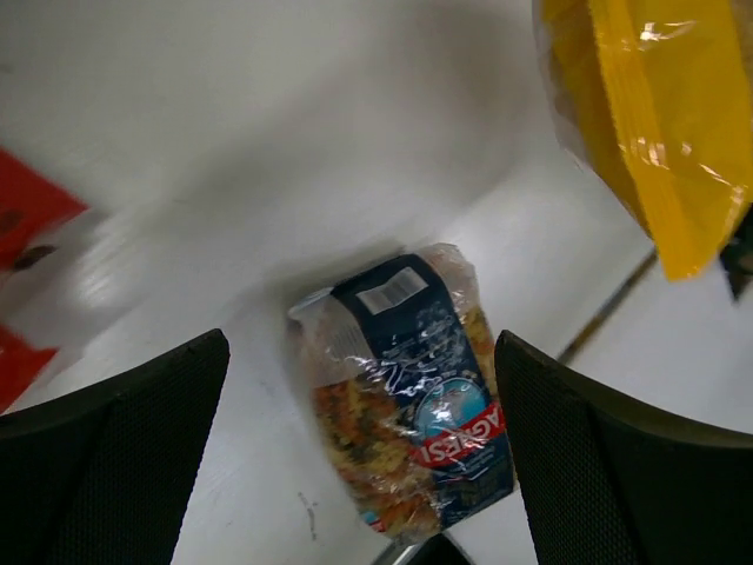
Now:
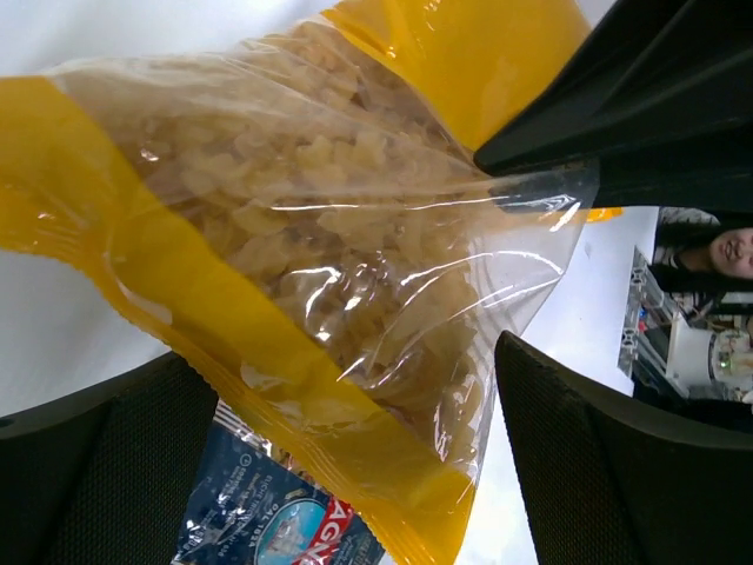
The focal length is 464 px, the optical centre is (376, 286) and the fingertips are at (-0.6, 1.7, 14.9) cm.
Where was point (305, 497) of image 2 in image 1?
[476, 383]
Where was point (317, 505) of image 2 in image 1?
[481, 397]
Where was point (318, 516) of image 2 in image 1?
[478, 407]
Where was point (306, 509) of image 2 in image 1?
[473, 393]
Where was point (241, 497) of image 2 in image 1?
[435, 345]
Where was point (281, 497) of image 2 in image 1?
[460, 369]
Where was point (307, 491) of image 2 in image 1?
[479, 380]
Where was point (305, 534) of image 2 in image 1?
[463, 414]
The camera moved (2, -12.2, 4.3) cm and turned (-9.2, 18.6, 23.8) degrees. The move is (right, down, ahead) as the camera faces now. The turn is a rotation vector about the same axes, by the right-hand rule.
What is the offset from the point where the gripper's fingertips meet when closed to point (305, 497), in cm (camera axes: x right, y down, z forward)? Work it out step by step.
Match in image 1: (476, 383)
Lens distortion: small
With the camera's turn undone = (476, 383) rotated by (9.2, -18.6, -23.8) degrees = (341, 291)
Shift in y = 291 - 497 = -206 px
Pixels from centre = 291 - 286 = 5 px
Depth = (focal length * move down - pixels from centre * move ahead) / shift = (464 * (-12.2) - 5 * 4.3) / (-206) = (-5660.8 - 21.5) / (-206) = -5682.3 / (-206) = 27.6 cm
Right of the camera = (x - centre x) * depth / focal length = (305 - 376) * 27.6 / 464 = -4.2 cm
Down from the camera = (y - centre y) * depth / focal length = (497 - 286) * 27.6 / 464 = 12.6 cm
Offset = (right, down, depth) - fingertips = (-4.2, 12.6, 27.6) - (-0.6, 1.7, 14.9) = (-3.6, 10.9, 12.7) cm
If I closed now, would that point be between the fingertips? no
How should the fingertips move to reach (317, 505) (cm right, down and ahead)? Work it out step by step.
Match in image 1: (481, 397)
Lens distortion: small
With the camera's turn undone = (481, 397) rotated by (9.2, -18.6, -23.8) degrees = (351, 301)
Shift in y = 301 - 505 = -204 px
Pixels from centre = 301 - 286 = 15 px
Depth = (focal length * move down - pixels from centre * move ahead) / shift = (464 * (-12.2) - 15 * 4.3) / (-204) = (-5660.8 - 64.5) / (-204) = -5725.3 / (-204) = 28.1 cm
Right of the camera = (x - centre x) * depth / focal length = (317 - 376) * 28.1 / 464 = -3.6 cm
Down from the camera = (y - centre y) * depth / focal length = (505 - 286) * 28.1 / 464 = 13.3 cm
Offset = (right, down, depth) - fingertips = (-3.6, 13.3, 28.1) - (-0.6, 1.7, 14.9) = (-3.0, 11.6, 13.2) cm
If I closed now, would that point be between the fingertips? no
